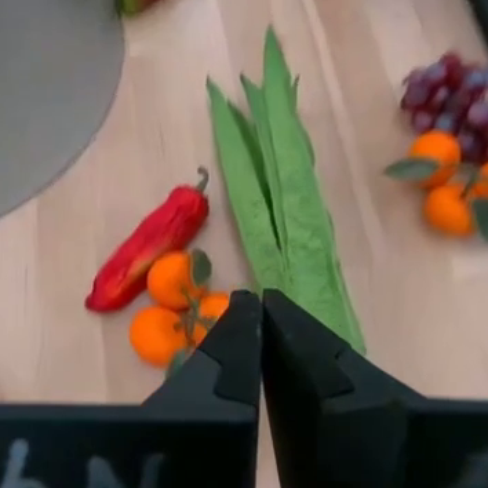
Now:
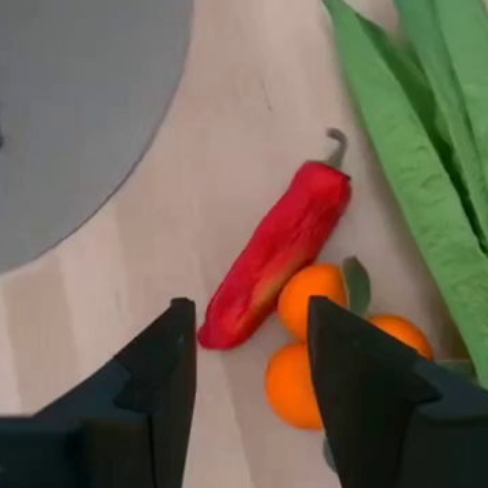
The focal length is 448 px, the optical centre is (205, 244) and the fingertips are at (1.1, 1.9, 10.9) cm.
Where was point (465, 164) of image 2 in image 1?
[273, 195]
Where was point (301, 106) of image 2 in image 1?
[184, 151]
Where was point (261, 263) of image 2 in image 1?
[138, 249]
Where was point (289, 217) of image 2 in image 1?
[162, 219]
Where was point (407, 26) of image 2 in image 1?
[253, 114]
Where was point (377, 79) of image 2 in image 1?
[234, 141]
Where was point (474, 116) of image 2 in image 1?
[280, 168]
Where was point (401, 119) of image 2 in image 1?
[243, 165]
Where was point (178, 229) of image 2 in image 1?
[84, 223]
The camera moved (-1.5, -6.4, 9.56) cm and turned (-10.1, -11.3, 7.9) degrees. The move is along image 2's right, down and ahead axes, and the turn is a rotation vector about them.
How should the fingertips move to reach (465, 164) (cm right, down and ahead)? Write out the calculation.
In image 1: (273, 195)
Lens distortion: small
Corrected for the turn = (273, 195) rotated by (10.1, 11.3, -7.9) degrees = (358, 92)
Disparity in x = 358 - 465 = -107 px
Pixels from centre = 358 - 205 = 153 px
Depth = (focal length × move right - pixels from centre × move ahead) / disparity = (448 × (-1.5) - 153 × 9.56) / (-107) = (-672 - 1462.68) / (-107) = -2134.68 / (-107) = 20.0 cm
Right of the camera ≈ 11.8 cm
Down from the camera ≈ -3.6 cm
Offset = (right, down, depth) - fingertips = (11.8, -3.6, 20.0) - (1.1, 1.9, 10.9) = (10.7, -5.5, 9.1) cm
Would the fingertips close on that exact spot? no
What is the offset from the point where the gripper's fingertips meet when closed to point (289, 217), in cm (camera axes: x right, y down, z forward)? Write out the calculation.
In image 1: (162, 219)
Lens distortion: small
Corrected for the turn = (162, 219) rotated by (10.1, 11.3, -7.9) degrees = (242, 138)
Disparity in y = 138 - 217 = -79 px
Pixels from centre = 138 - 244 = -106 px
Depth = (focal length × move down - pixels from centre × move ahead) / disparity = (448 × (-6.4) - (-106) × 9.56) / (-79) = (-2867.2 - (-1013.36)) / (-79) = -1853.84 / (-79) = 23.5 cm
Right of the camera = (x - centre x) × depth / focal length = (289 - 205) × 23.5 / 448 = 4.4 cm
Down from the camera = (y - centre y) × depth / focal length = (217 - 244) × 23.5 / 448 = -1.4 cm
Offset = (right, down, depth) - fingertips = (4.4, -1.4, 23.5) - (1.1, 1.9, 10.9) = (3.3, -3.3, 12.6) cm
Would the fingertips close on that exact spot? no
